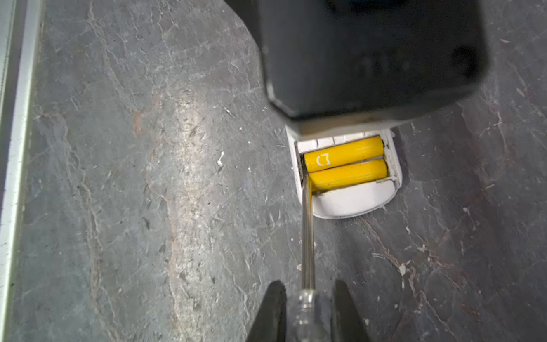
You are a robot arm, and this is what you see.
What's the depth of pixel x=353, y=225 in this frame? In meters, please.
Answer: Roughly 0.156 meters.
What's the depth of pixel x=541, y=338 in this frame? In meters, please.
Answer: Roughly 0.136 meters.
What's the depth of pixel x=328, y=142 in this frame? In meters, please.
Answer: Roughly 0.148 meters.
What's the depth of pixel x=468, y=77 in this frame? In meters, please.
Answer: Roughly 0.033 meters.
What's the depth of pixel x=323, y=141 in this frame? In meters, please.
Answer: Roughly 0.150 meters.
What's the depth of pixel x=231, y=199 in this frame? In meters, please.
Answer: Roughly 0.168 meters.
